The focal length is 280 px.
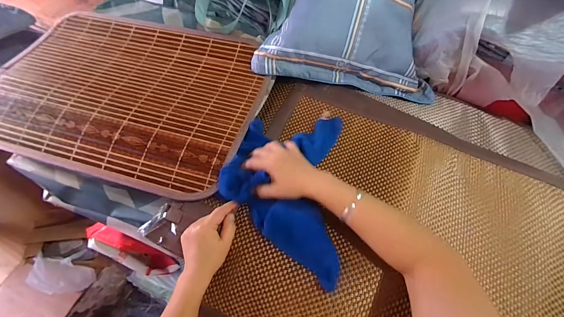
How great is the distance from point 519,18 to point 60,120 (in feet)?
2.892

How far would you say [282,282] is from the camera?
43.7 cm

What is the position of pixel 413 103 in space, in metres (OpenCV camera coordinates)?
(0.297, -0.125, 0.631)

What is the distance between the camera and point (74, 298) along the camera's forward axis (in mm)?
1090

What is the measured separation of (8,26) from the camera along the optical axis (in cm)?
87.1

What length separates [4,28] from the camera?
861mm

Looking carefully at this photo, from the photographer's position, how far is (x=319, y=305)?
419 millimetres

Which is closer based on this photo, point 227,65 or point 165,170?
point 165,170

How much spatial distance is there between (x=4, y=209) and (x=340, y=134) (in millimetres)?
1557

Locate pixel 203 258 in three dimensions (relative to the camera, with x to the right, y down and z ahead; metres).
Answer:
(-0.122, 0.156, 0.435)

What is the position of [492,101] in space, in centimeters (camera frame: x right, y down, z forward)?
(45.8, -12.3, 60.7)

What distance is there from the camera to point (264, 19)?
0.677 metres

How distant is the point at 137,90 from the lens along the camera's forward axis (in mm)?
603

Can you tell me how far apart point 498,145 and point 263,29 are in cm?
59.6

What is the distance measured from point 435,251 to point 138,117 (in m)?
0.563

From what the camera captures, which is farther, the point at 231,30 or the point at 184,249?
the point at 231,30

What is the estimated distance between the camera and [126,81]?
62.2cm

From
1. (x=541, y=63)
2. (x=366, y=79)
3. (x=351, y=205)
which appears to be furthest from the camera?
(x=366, y=79)

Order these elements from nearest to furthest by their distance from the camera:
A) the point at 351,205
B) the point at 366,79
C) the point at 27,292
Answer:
the point at 351,205 → the point at 366,79 → the point at 27,292

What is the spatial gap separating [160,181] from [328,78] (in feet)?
1.359

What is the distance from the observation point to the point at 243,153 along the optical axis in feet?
1.690

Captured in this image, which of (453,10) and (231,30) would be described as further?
(231,30)

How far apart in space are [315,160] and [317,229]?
0.145 m
